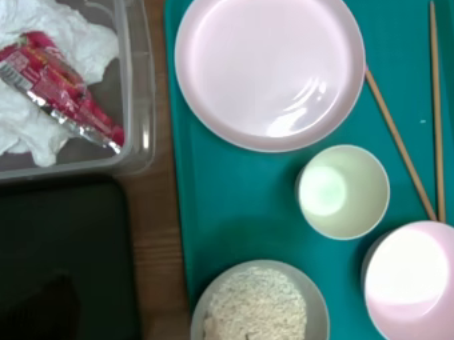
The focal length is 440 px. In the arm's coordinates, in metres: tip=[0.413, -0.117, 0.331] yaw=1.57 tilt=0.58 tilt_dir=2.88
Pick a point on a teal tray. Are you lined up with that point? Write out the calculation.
Teal tray: pixel (246, 226)
Going straight down, the gripper lands at: (225, 210)
Gap right in the picture ≈ 0.021 m
Gap up in the picture ≈ -0.015 m
Picture right, in the arm's axes = (cos(yaw), sin(yaw)) = (cos(1.57), sin(1.57)) = (0.001, 1.000)
Picture up, in the arm's axes = (-sin(yaw), cos(yaw)) = (-1.000, 0.001)
Move = gap right * picture right + gap up * picture up = 0.021 * (0.001, 1.000) + (-0.015) * (-1.000, 0.001) = (0.015, 0.021) m
New position = tip + move = (0.413, -0.117) + (0.015, 0.021) = (0.428, -0.096) m
Distance to move = sqrt(0.015^2 + 0.021^2) = 0.026 m
Lined up (within 0.02 m)? 0.026 >= 0.02, so no
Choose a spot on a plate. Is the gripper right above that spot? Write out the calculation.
Plate: pixel (270, 54)
Going straight down, the gripper lands at: (225, 210)
Gap right in the picture ≈ 0.040 m
Gap up in the picture ≈ 0.155 m
Picture right, in the arm's axes = (cos(yaw), sin(yaw)) = (cos(1.57), sin(1.57)) = (0.001, 1.000)
Picture up, in the arm's axes = (-sin(yaw), cos(yaw)) = (-1.000, 0.001)
Move = gap right * picture right + gap up * picture up = 0.040 * (0.001, 1.000) + 0.155 * (-1.000, 0.001) = (-0.155, 0.040) m
New position = tip + move = (0.413, -0.117) + (-0.155, 0.040) = (0.258, -0.077) m
Distance to move = sqrt((-0.155)^2 + 0.040^2) = 0.160 m
Lined up (within 0.02 m)? 0.160 >= 0.02, so no
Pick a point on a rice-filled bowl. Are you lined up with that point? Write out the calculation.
Rice-filled bowl: pixel (261, 322)
Going straight down, the gripper lands at: (225, 210)
Gap right in the picture ≈ 0.035 m
Gap up in the picture ≈ -0.103 m
Picture right, in the arm's axes = (cos(yaw), sin(yaw)) = (cos(1.57), sin(1.57)) = (0.001, 1.000)
Picture up, in the arm's axes = (-sin(yaw), cos(yaw)) = (-1.000, 0.001)
Move = gap right * picture right + gap up * picture up = 0.035 * (0.001, 1.000) + (-0.103) * (-1.000, 0.001) = (0.103, 0.035) m
New position = tip + move = (0.413, -0.117) + (0.103, 0.035) = (0.516, -0.082) m
Distance to move = sqrt(0.103^2 + 0.035^2) = 0.109 m
Lined up (within 0.02 m)? 0.109 >= 0.02, so no
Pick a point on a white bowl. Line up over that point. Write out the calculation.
White bowl: pixel (423, 268)
Going straight down, the gripper lands at: (225, 210)
Gap right in the picture ≈ 0.201 m
Gap up in the picture ≈ -0.058 m
Picture right, in the arm's axes = (cos(yaw), sin(yaw)) = (cos(1.57), sin(1.57)) = (0.001, 1.000)
Picture up, in the arm's axes = (-sin(yaw), cos(yaw)) = (-1.000, 0.001)
Move = gap right * picture right + gap up * picture up = 0.201 * (0.001, 1.000) + (-0.058) * (-1.000, 0.001) = (0.058, 0.201) m
New position = tip + move = (0.413, -0.117) + (0.058, 0.201) = (0.471, 0.084) m
Distance to move = sqrt(0.058^2 + 0.201^2) = 0.209 m
Lined up before moving (within 0.02 m)? 0.209 >= 0.02, so no
